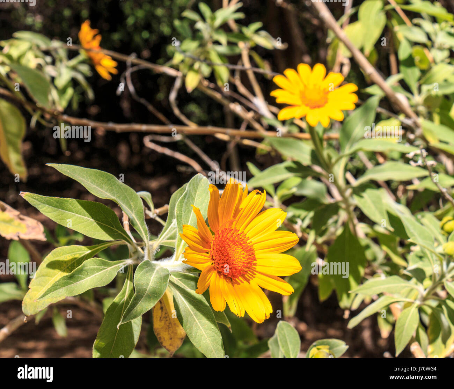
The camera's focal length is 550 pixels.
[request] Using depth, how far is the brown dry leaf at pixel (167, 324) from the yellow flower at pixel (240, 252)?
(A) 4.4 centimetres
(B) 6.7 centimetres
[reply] (B)
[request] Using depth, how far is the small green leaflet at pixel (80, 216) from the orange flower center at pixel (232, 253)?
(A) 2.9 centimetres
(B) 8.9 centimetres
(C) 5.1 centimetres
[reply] (B)
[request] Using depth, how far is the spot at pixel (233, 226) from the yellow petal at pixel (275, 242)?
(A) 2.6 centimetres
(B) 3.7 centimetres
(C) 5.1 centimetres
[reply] (A)
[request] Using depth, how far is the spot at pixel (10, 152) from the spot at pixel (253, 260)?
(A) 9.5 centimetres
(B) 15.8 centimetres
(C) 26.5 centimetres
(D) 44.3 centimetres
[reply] (C)
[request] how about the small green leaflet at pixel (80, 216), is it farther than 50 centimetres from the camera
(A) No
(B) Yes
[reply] (A)
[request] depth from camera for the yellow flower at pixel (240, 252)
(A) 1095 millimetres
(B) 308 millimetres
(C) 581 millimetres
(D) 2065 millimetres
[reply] (B)
